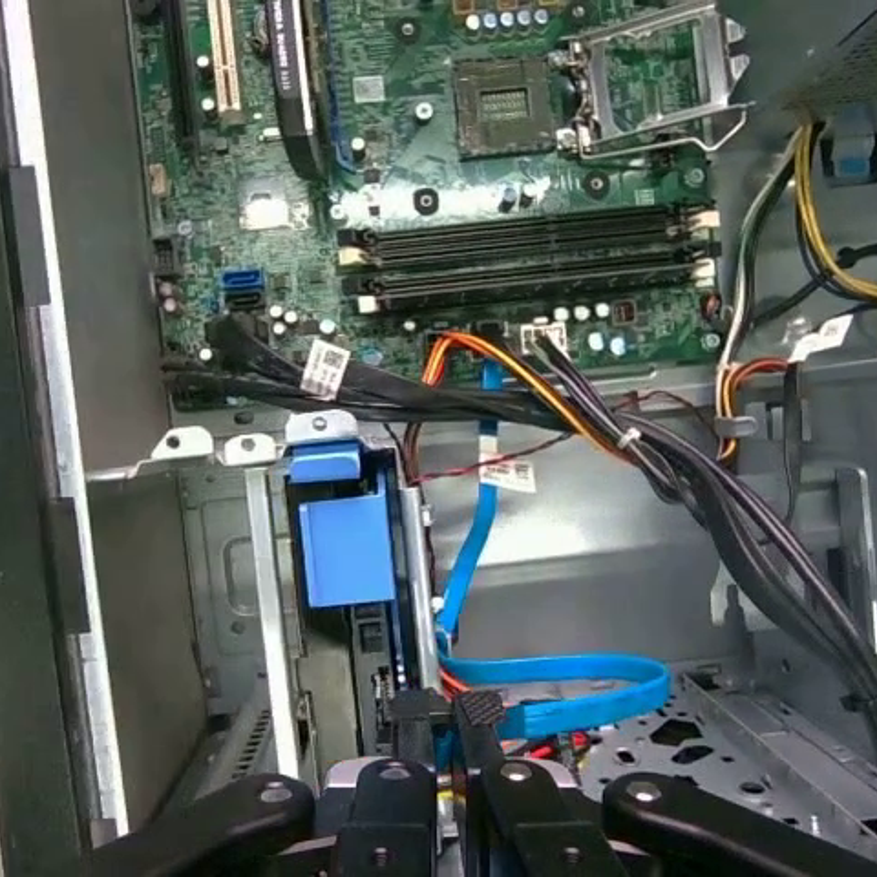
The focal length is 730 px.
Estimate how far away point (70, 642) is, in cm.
16.6
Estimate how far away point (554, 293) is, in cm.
30.8
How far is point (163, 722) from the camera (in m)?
0.26
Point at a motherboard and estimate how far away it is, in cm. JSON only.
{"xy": [382, 174], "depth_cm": 31.5}
